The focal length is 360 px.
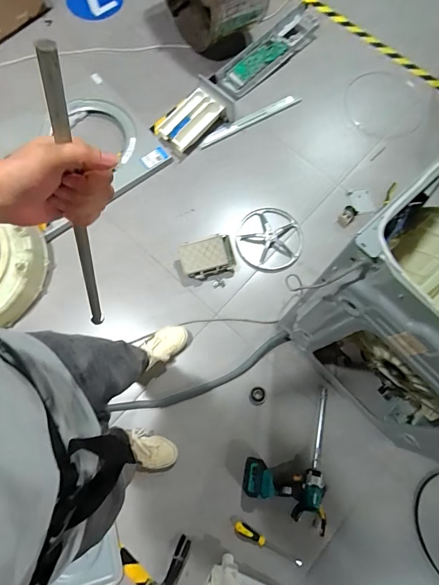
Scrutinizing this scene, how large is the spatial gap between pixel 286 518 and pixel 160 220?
118.7 cm

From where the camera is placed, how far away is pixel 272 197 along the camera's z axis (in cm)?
153.1

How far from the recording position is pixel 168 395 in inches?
50.42

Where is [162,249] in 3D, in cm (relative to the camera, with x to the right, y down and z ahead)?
(-23.2, -17.5, 146.0)

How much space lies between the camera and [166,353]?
1.253 m

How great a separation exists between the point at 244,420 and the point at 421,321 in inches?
32.06

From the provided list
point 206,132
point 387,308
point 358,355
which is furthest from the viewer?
point 206,132

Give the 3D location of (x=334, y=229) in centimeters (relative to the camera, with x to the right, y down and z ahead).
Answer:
(47.9, -26.1, 148.1)

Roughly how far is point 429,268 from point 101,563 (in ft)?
4.124

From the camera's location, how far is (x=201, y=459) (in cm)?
123.2

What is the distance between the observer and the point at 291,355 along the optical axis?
1287 millimetres

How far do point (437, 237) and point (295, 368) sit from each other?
0.686 meters

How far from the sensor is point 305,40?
1636 millimetres

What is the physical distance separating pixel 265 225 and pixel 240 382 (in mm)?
621

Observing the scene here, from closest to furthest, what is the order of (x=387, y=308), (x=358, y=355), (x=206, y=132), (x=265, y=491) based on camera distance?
(x=387, y=308), (x=265, y=491), (x=358, y=355), (x=206, y=132)

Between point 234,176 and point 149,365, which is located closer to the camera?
point 149,365

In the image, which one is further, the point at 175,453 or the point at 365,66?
the point at 365,66

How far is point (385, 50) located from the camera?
1.682 meters

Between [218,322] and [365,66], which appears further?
[365,66]

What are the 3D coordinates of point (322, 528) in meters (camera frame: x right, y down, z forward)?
(0.335, 0.769, 1.159)

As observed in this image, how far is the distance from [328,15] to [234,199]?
1.027 metres

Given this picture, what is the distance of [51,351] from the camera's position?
20.73 inches

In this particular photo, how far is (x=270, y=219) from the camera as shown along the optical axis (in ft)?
4.753
